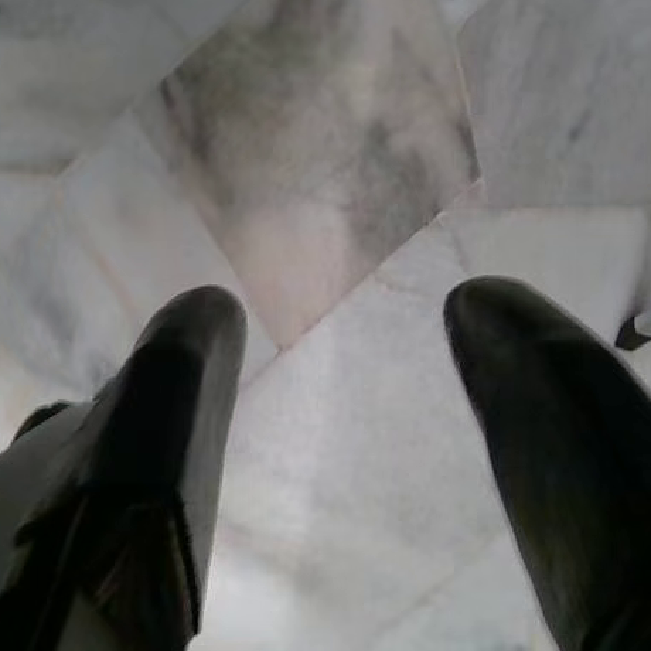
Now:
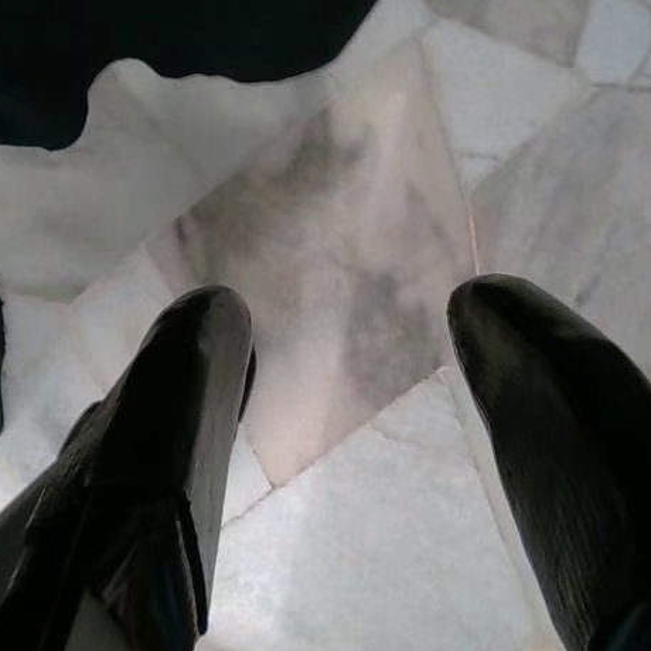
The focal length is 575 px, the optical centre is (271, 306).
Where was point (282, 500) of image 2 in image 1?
[290, 362]
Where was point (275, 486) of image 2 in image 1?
[282, 348]
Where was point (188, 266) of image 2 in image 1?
[177, 129]
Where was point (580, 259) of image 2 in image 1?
[570, 94]
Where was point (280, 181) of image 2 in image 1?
[263, 36]
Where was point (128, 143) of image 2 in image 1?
[105, 8]
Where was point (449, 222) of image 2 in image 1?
[436, 66]
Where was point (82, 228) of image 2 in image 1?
[65, 98]
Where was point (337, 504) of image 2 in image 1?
[347, 363]
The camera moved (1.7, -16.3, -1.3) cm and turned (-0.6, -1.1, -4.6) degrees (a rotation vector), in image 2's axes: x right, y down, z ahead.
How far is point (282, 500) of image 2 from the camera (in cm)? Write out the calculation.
Match in image 1: (290, 362)
Lens distortion: small
Without the rotation = (290, 362) rotated by (0.6, 1.1, 4.6) degrees = (297, 358)
Parallax in y = 358 - 500 = -142 px
Pixels from centre = 358 - 306 = 52 px
Depth = (focal length * move down - pixels from centre * move ahead) / parallax = (575 * (-16.3) - 52 * (-1.3)) / (-142) = (-9372.5 - (-67.6)) / (-142) = -9304.9 / (-142) = 65.5 cm
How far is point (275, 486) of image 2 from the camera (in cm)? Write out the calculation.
Match in image 1: (282, 348)
Lens distortion: small
Without the rotation = (282, 348) rotated by (0.6, 1.1, 4.6) degrees = (290, 343)
Parallax in y = 343 - 486 = -143 px
Pixels from centre = 343 - 306 = 37 px
Depth = (focal length * move down - pixels from centre * move ahead) / parallax = (575 * (-16.3) - 37 * (-1.3)) / (-143) = (-9372.5 - (-48.1)) / (-143) = -9324.4 / (-143) = 65.2 cm
